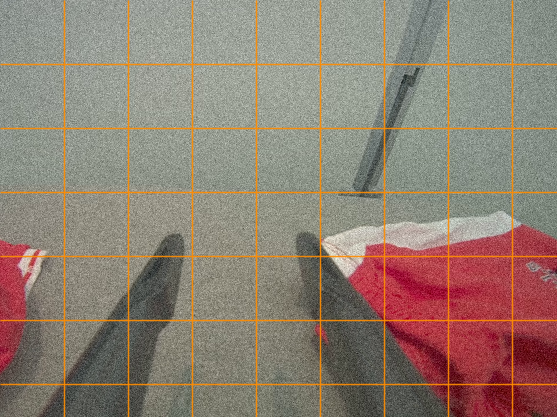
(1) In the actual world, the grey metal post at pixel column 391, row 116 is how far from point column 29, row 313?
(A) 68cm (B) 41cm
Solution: A
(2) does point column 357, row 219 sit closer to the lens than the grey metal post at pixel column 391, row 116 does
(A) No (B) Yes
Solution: B
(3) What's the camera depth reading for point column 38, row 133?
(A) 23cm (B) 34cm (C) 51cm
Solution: C
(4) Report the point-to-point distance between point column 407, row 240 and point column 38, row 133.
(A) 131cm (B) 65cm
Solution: B
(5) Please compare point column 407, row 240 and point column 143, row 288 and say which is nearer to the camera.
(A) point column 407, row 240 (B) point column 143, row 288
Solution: B
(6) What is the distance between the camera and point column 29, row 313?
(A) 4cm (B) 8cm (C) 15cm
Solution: C
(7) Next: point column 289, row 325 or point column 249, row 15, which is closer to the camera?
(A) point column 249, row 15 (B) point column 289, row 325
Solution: B
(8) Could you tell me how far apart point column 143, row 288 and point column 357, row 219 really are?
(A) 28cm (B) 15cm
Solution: A
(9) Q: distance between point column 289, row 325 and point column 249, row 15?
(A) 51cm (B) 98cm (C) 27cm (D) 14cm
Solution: A
